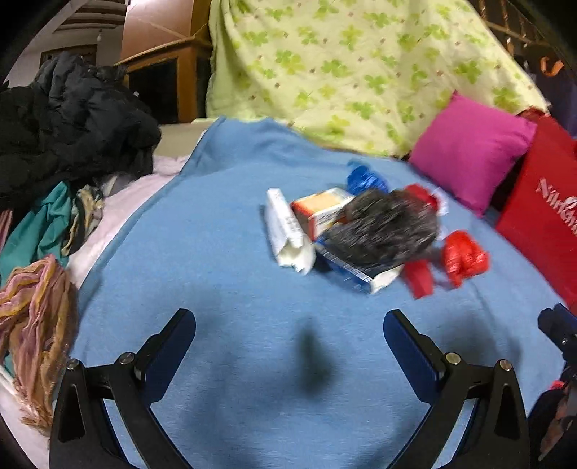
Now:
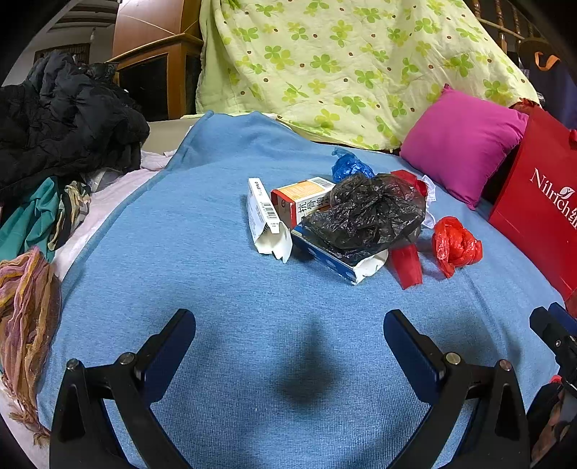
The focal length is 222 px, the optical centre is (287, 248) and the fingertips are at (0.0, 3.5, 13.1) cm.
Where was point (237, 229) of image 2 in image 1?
[257, 240]
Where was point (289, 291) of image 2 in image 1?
[311, 302]
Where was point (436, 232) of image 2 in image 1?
[447, 245]
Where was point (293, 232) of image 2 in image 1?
[314, 245]
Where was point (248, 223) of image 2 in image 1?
[268, 234]
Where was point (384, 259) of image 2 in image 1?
[398, 272]
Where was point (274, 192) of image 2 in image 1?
[294, 204]
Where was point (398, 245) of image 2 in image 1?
[412, 259]
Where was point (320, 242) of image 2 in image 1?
[340, 256]
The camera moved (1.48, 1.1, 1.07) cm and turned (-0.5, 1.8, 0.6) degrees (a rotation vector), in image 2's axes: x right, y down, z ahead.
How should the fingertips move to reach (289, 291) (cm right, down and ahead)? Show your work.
In image 1: (311, 302)
Lens distortion: too large to triangulate
Depth ~ 20.2 cm
Right of the camera = (x - centre x) * depth / focal length = (289 - 287) * 20.2 / 222 = 0.2 cm
Down from the camera = (y - centre y) * depth / focal length = (291 - 248) * 20.2 / 222 = 3.9 cm
From the fingertips = (right, down, depth) - fingertips = (0.2, 3.9, 20.2) - (0.0, 3.5, 13.1) = (0.2, 0.4, 7.1) cm
Would closing now pinch that exact spot? no
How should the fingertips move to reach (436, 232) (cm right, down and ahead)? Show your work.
In image 1: (447, 245)
Lens distortion: too large to triangulate
Depth ~ 19.7 cm
Right of the camera ~ 15.8 cm
Down from the camera ~ -1.7 cm
From the fingertips = (right, down, depth) - fingertips = (15.8, -1.7, 19.7) - (0.0, 3.5, 13.1) = (15.8, -5.2, 6.6) cm
Would closing now pinch that exact spot? no
